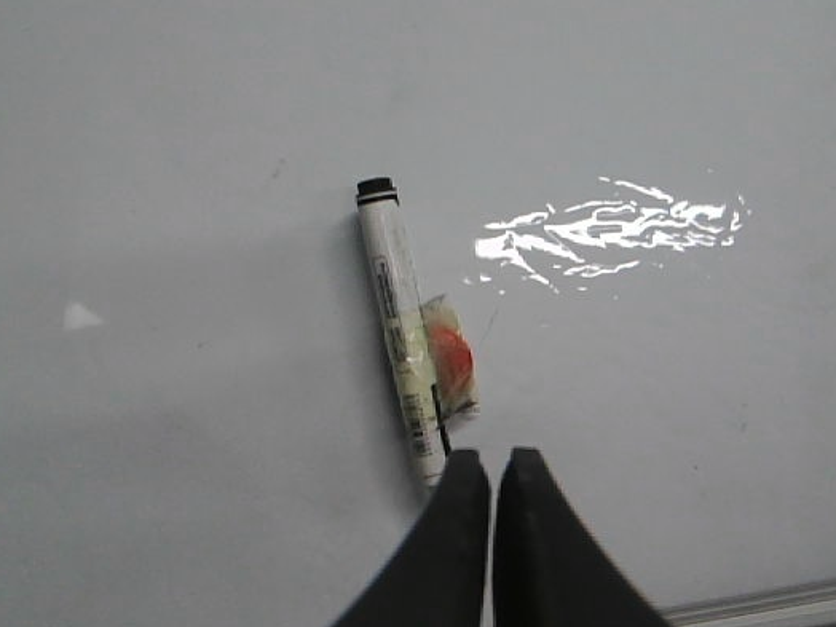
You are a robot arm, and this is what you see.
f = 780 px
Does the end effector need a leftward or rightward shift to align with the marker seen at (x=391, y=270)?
left
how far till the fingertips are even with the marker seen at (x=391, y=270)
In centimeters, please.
16.8
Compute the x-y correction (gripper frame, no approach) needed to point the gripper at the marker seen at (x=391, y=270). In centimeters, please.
3.4 left; 2.3 down
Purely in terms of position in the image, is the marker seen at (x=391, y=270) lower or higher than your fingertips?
higher
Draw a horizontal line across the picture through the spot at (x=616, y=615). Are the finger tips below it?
no
